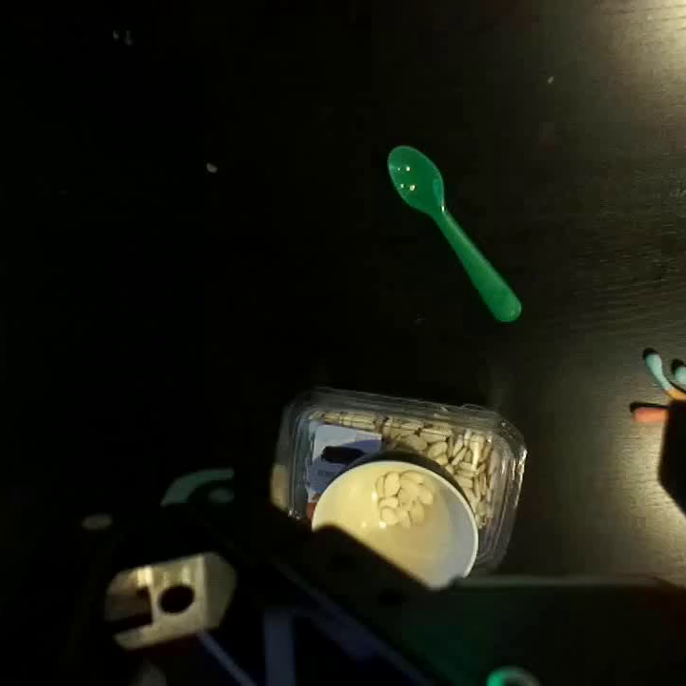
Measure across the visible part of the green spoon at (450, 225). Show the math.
Physical span ~ 15.9 cm
Edge pixels: (393, 149), (518, 315)
Span in the image = sqrt((518 - 393)**2 + (315 - 149)**2) = 208 px
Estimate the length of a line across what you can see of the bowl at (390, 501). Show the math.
Physical span ~ 10.9 cm
Edge pixels: (333, 480), (477, 550)
Span in the image = sqrt((477 - 333)**2 + (550 - 480)**2) = 160 px
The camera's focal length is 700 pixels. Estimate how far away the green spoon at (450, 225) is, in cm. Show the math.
Distance from the camera = focal length * physical span / span in the image = 700 * 15.9 / 208 = 53.5 cm
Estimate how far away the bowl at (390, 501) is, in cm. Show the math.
Distance from the camera = focal length * physical span / span in the image = 700 * 10.9 / 160 = 47.7 cm
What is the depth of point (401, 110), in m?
0.510
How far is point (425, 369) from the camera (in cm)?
57.3
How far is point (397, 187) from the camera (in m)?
0.529
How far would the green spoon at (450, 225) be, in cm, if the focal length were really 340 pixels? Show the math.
Distance from the camera = focal length * physical span / span in the image = 340 * 15.9 / 208 = 26.0 cm
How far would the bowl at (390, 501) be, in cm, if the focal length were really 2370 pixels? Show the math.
Distance from the camera = focal length * physical span / span in the image = 2370 * 10.9 / 160 = 161.5 cm
